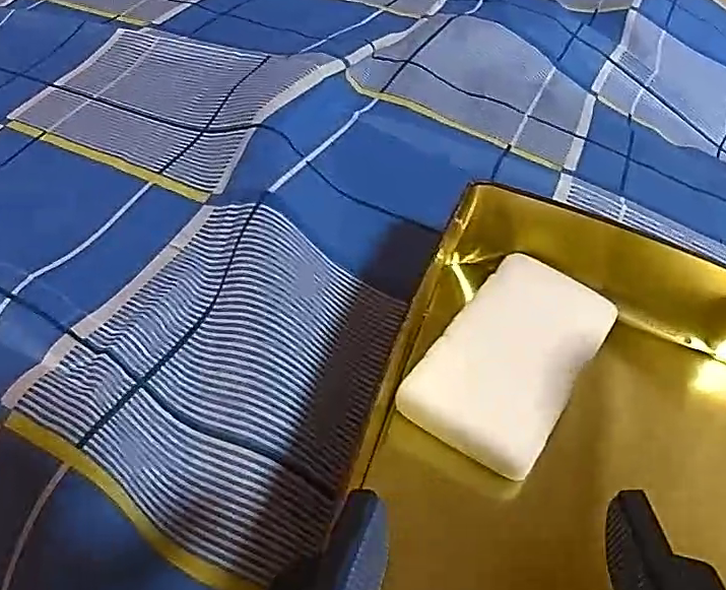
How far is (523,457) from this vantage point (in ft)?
0.702

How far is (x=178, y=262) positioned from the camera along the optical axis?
11.18 inches

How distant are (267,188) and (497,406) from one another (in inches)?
5.98

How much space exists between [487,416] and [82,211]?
22.2 centimetres

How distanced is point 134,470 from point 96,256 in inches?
4.55

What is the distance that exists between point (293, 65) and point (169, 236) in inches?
5.91

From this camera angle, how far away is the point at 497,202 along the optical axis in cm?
27.7

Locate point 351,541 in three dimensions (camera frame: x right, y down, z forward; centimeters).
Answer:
(-0.3, 4.0, 9.7)

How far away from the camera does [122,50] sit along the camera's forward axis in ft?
1.344

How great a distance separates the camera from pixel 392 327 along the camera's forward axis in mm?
279

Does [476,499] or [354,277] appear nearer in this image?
[476,499]

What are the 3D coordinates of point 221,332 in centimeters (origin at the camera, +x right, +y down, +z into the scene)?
(-5.9, 1.5, 25.6)

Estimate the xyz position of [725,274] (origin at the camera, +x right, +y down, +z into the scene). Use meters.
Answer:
(0.170, -0.012, 0.261)

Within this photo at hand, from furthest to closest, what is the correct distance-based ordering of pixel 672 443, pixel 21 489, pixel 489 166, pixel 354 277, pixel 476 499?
1. pixel 489 166
2. pixel 354 277
3. pixel 672 443
4. pixel 476 499
5. pixel 21 489

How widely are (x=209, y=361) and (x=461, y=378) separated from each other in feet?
0.329

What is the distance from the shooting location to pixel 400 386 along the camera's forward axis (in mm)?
231

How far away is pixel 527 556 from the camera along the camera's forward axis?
0.669ft

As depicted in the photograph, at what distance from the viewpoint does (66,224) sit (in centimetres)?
28.8

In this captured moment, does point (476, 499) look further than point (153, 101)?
No

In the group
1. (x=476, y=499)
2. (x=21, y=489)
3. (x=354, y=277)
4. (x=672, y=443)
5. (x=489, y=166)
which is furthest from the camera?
(x=489, y=166)

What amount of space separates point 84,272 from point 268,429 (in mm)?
117

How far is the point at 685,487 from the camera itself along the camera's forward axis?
0.230 meters

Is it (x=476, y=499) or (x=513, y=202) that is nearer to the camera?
(x=476, y=499)
